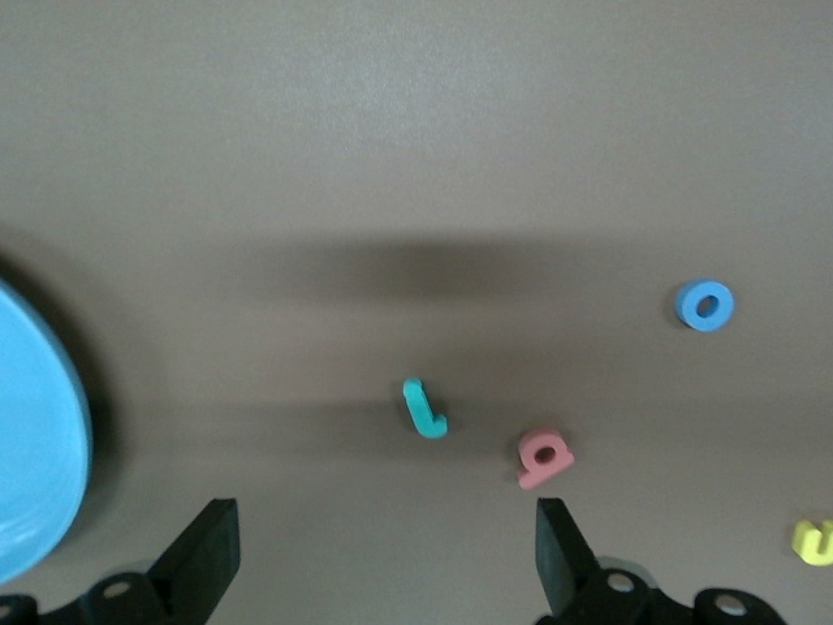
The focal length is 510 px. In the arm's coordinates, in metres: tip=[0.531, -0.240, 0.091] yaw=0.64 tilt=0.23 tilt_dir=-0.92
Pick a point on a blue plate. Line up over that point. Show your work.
Blue plate: at (39, 431)
Where the gripper would land: (398, 382)
Error right in the image: about -0.180 m
Error up in the image: about -0.018 m
Image right, in the arm's axes = (cos(yaw), sin(yaw)) = (cos(0.64), sin(0.64)) = (0.802, 0.597)
Image up, in the arm's axes = (-sin(yaw), cos(yaw)) = (-0.597, 0.802)
Move = error right * image right + error up * image up = -0.180 * (0.802, 0.597) + (-0.018) * (-0.597, 0.802) = (-0.134, -0.122) m
Goal = tip + move = (0.531, -0.240) + (-0.134, -0.122) = (0.397, -0.362) m
Distance to move = sqrt((-0.134)^2 + (-0.122)^2) = 0.181 m
Lined up before moving (within 0.02 m)? 0.181 >= 0.02, so no
